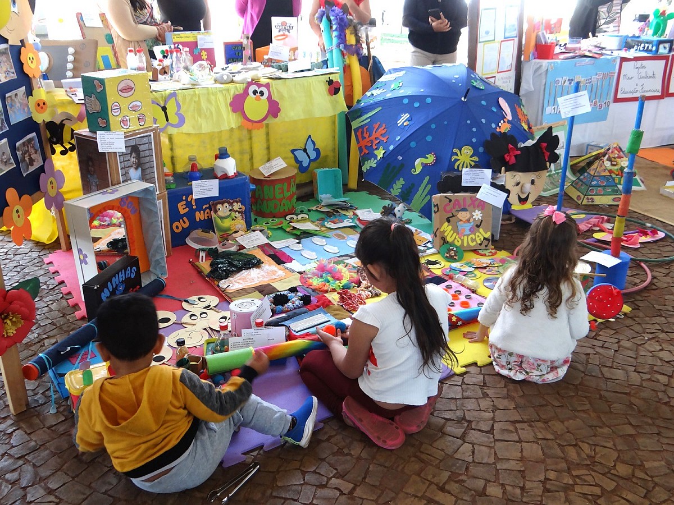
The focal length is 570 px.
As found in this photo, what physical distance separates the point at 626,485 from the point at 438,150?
2244 mm

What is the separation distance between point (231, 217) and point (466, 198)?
1664 mm

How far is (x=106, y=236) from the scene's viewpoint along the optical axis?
13.2ft

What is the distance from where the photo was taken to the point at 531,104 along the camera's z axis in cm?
578

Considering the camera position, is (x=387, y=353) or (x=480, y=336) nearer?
(x=387, y=353)

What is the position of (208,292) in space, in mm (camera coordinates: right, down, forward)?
(-767, 237, 3393)

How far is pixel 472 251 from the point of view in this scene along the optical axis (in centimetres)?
399

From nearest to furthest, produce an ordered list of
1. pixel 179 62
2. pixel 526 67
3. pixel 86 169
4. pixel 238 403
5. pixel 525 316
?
1. pixel 238 403
2. pixel 525 316
3. pixel 86 169
4. pixel 179 62
5. pixel 526 67

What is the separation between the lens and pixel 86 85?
127 inches

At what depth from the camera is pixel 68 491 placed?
207 cm

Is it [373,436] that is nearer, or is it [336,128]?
[373,436]

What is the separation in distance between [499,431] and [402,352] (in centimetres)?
59

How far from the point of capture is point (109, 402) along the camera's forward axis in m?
1.76

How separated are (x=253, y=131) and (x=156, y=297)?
173cm

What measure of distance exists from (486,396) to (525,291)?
1.69 feet

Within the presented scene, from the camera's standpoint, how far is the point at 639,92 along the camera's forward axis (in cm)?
610

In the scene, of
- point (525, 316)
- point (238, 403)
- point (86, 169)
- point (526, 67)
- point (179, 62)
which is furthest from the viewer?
point (526, 67)

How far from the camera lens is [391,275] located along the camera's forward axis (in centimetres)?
214

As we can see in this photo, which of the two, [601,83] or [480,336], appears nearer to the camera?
[480,336]

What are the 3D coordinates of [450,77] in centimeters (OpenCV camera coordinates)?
(77, -119, 385)

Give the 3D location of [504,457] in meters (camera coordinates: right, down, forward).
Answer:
(0.66, 0.80, 2.23)

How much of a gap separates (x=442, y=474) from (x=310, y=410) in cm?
58

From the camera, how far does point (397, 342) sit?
2.16 metres
